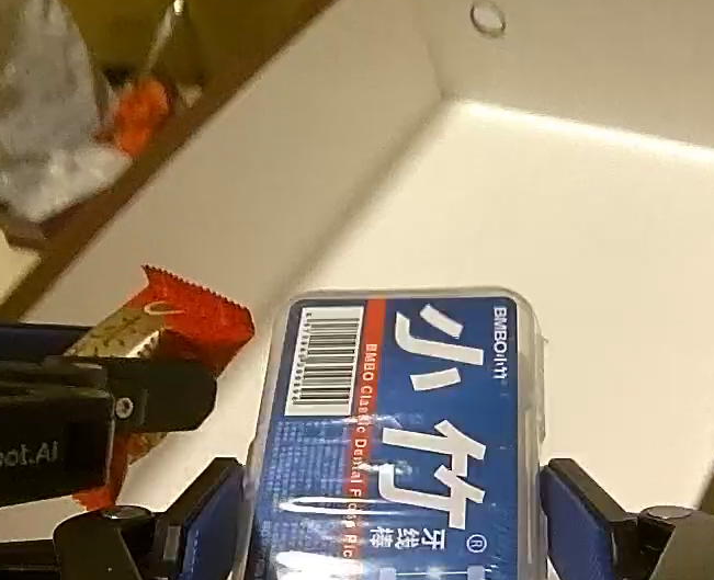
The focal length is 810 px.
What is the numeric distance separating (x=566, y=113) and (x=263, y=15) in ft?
3.000

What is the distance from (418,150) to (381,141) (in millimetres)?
25

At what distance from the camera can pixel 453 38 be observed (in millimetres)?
438

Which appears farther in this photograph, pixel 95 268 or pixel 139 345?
pixel 95 268

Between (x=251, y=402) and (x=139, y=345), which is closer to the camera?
(x=139, y=345)

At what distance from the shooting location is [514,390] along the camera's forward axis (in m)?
0.139

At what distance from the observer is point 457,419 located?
13.7 centimetres

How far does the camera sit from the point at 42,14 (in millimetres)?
1007

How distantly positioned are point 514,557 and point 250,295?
11.34 inches

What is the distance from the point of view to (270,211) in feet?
1.275

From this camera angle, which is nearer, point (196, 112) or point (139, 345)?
point (139, 345)

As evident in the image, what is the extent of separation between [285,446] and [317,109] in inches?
11.09

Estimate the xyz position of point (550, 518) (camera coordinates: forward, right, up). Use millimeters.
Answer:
(125, 30, -36)

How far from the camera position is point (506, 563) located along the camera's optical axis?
4.71 inches

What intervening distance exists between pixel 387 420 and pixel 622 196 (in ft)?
0.934

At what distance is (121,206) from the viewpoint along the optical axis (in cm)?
31.9

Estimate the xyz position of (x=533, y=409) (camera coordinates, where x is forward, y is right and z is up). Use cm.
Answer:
(13.7, 3.0, -2.0)

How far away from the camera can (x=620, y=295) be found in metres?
0.348

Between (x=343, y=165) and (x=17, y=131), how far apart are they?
77.2cm

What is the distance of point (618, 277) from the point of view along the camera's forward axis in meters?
0.354

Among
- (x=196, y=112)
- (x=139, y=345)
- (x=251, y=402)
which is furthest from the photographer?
(x=251, y=402)

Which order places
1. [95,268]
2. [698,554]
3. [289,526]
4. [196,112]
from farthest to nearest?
[196,112], [95,268], [289,526], [698,554]

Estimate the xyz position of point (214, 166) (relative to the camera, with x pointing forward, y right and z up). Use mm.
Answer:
(353, -62, 54)
